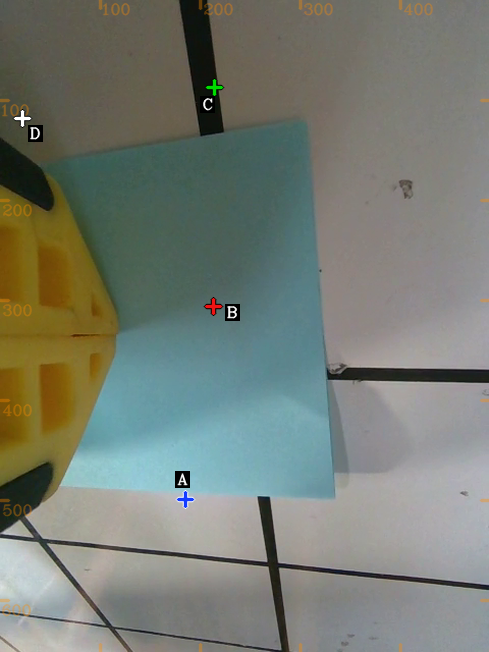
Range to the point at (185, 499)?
0.134 meters
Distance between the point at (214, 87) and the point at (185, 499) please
0.120 meters
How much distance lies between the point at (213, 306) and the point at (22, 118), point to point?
0.048 meters
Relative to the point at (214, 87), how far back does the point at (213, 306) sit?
0.023 meters
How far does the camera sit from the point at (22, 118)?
0.069 meters
